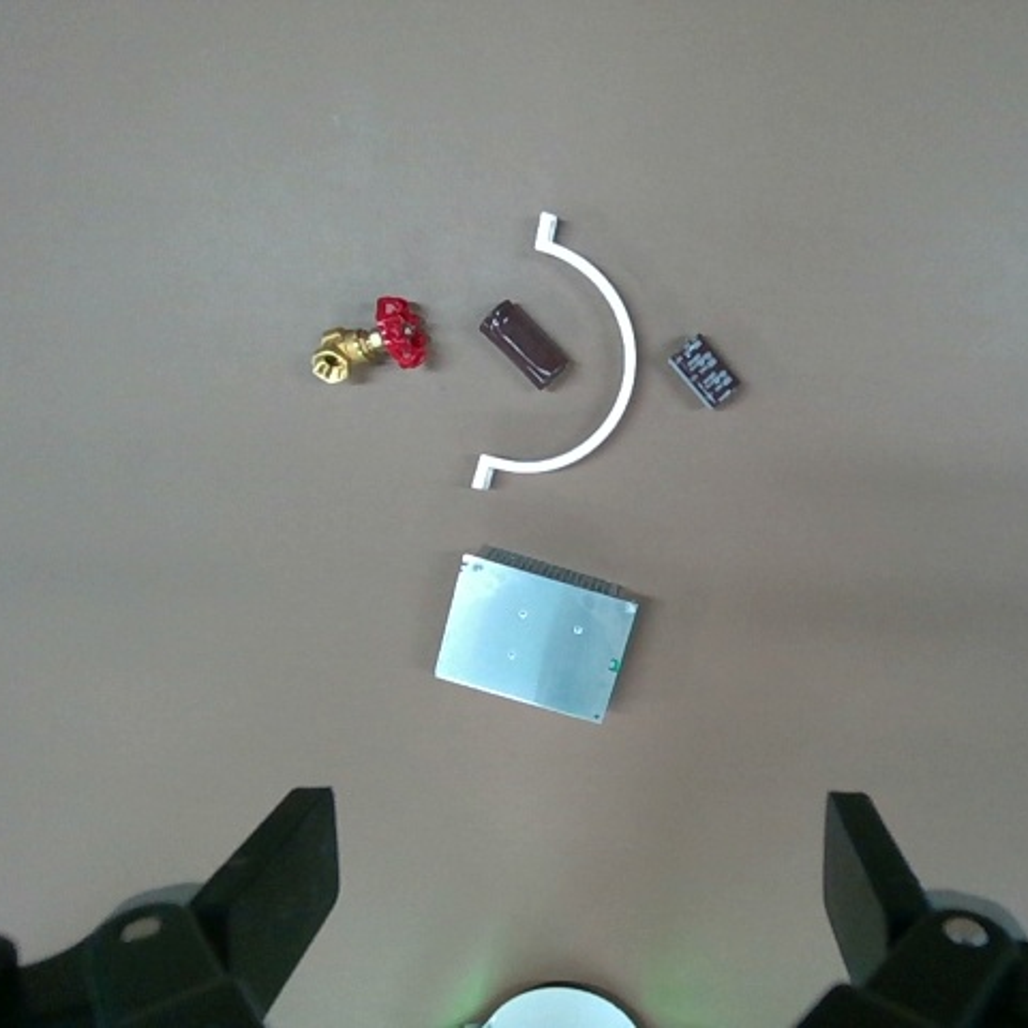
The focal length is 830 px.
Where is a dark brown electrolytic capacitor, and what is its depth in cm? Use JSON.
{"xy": [508, 326], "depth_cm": 57.6}
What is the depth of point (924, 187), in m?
0.567
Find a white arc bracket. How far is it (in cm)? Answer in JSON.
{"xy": [489, 465], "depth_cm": 59.3}
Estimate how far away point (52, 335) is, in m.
0.610
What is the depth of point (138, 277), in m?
0.599
